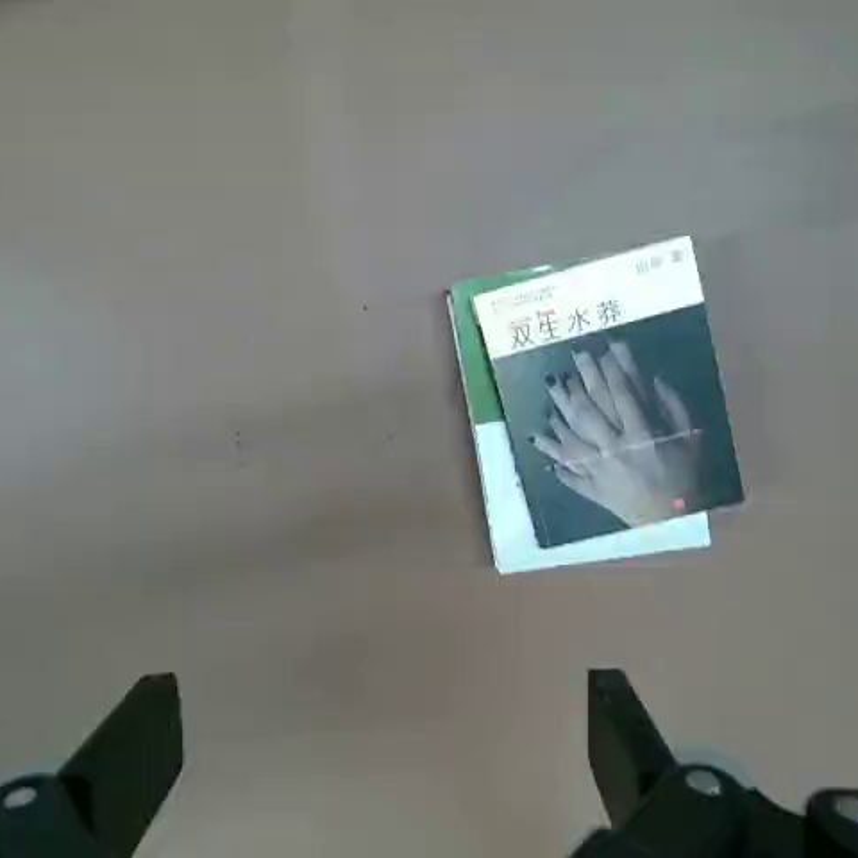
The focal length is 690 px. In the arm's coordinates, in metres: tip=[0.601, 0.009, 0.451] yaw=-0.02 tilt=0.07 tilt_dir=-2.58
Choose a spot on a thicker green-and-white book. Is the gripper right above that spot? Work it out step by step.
Thicker green-and-white book: pixel (485, 431)
Where the gripper would land: (450, 415)
Error right in the picture ≈ 0.029 m
Error up in the picture ≈ -0.007 m
Picture right, in the arm's axes = (cos(yaw), sin(yaw)) = (cos(-0.02), sin(-0.02)) = (1.000, -0.020)
Picture up, in the arm's axes = (-sin(yaw), cos(yaw)) = (0.020, 1.000)
Move = error right · picture right + error up · picture up = 0.029 · (1.000, -0.020) + (-0.007) · (0.020, 1.000) = (0.029, -0.008) m
Target = tip + move = (0.601, 0.009) + (0.029, -0.008) = (0.630, 0.001) m
Length of the move = √(0.029² + (-0.008)²) = 0.030 m
Lined up (within 0.02 m)? 0.030 ≥ 0.02, so no
